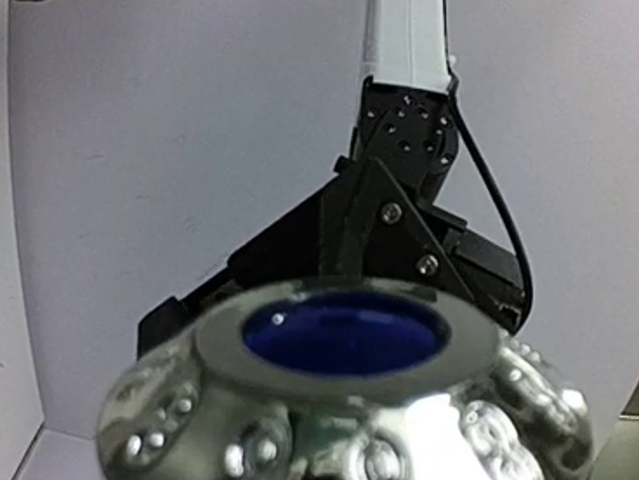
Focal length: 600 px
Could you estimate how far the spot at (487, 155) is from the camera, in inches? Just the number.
27.9
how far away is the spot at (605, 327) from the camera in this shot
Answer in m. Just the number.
0.821
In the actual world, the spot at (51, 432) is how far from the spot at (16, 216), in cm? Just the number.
41.7
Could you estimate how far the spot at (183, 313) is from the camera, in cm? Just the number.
22.5
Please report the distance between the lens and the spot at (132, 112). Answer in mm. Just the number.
703
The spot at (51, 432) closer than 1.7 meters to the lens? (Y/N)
Y
